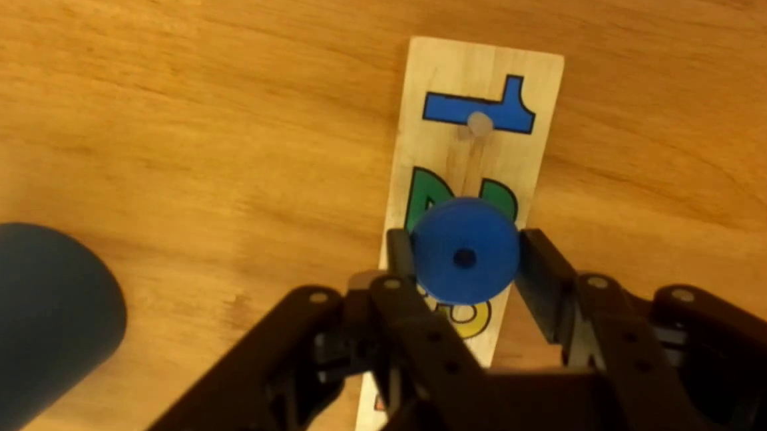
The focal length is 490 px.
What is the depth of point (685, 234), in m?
0.197
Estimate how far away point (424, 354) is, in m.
0.091
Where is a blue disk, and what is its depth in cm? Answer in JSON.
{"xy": [466, 229], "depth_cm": 16.2}
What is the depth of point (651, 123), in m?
0.183
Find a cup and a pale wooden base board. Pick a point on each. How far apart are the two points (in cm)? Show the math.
Cup: at (28, 324), depth ~ 17.6 cm
Pale wooden base board: at (489, 74), depth ~ 17.4 cm
Gap across the image ~ 18.8 cm
Depth gap = 17.6 - 17.4 = 0.2 cm
Distance = sqrt(gap across the image**2 + depth gap**2) = sqrt(18.8**2 + 0.2**2) = 18.8 cm
